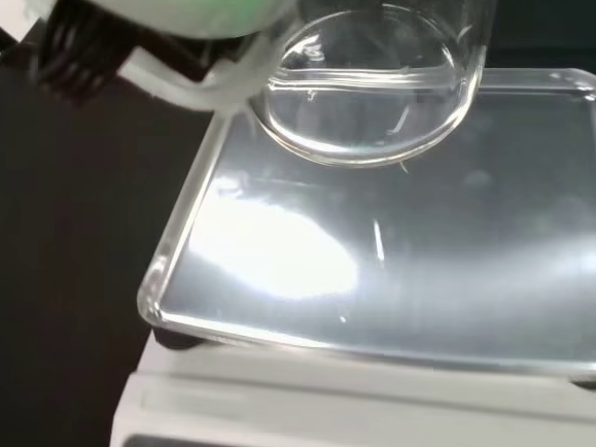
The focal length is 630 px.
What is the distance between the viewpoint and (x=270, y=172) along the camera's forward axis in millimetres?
295

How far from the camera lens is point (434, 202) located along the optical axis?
0.887 ft

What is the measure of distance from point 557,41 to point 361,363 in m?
0.216

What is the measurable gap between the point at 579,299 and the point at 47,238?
232 millimetres

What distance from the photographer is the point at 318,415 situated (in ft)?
0.747

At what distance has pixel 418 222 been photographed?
0.264 m

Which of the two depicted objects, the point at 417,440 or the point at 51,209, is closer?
the point at 417,440

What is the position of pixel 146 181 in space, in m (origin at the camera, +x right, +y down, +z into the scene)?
(-0.076, -0.021, 0.318)

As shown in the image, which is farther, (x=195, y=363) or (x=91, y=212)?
(x=91, y=212)

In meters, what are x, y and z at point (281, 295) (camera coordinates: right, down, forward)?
(-0.006, 0.028, 0.248)

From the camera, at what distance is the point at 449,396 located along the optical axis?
0.741ft

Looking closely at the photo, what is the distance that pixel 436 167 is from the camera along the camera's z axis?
0.284 m

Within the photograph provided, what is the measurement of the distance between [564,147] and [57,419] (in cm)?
23.8

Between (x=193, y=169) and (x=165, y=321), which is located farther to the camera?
(x=193, y=169)

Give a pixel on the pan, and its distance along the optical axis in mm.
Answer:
[405, 250], 256 mm

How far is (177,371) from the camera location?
24.6 cm

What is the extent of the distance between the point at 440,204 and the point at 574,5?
0.173 m

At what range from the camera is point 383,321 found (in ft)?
0.769
